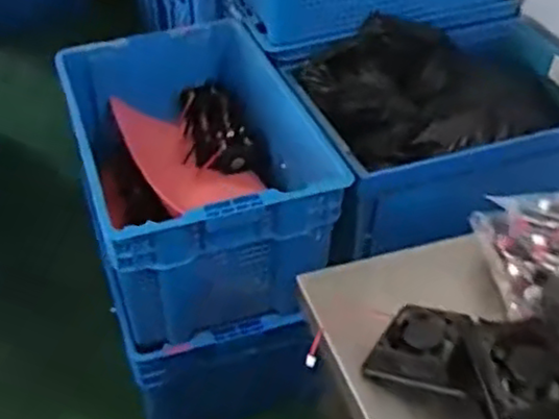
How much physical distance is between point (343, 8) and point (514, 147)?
17.17 inches

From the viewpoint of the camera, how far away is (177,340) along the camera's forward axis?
1.258m

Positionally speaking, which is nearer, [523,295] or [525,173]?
[523,295]

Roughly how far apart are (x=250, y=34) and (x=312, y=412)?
2.530 feet

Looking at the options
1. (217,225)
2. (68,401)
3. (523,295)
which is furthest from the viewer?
(68,401)

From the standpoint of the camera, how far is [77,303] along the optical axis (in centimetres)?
140.3

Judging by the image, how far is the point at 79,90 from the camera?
1347mm

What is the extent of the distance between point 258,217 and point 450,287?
1.475 feet

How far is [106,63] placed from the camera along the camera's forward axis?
4.527 feet

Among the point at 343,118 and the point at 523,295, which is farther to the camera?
the point at 343,118

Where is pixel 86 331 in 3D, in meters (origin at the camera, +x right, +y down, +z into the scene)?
(-0.386, 0.245, 1.397)

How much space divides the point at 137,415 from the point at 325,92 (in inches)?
28.73

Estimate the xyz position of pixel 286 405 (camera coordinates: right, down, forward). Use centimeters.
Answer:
(1.1, 39.3, 145.5)

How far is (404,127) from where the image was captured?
1.407 meters

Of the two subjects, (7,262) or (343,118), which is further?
(7,262)

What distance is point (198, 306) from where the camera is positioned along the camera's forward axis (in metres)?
1.235

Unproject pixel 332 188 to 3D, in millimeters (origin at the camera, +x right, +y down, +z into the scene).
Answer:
(82, -34, 1151)

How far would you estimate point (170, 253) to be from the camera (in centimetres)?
110.2

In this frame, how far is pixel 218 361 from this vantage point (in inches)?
54.31

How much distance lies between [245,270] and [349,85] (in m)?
0.423

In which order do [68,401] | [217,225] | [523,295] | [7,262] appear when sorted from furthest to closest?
[7,262], [68,401], [217,225], [523,295]

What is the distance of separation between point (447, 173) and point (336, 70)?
0.294 m

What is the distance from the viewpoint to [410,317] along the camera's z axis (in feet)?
2.092
